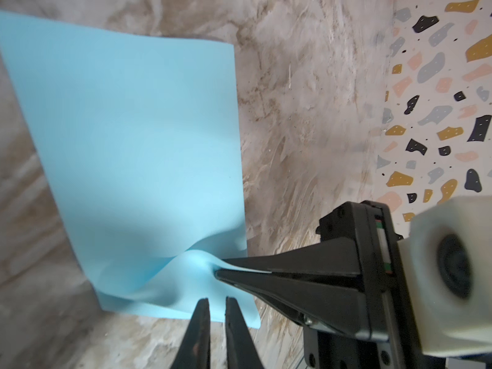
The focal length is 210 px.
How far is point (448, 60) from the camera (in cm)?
47.7
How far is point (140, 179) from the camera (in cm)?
9.6
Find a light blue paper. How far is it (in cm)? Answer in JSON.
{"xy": [129, 103], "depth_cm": 8.9}
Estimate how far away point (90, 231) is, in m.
0.08
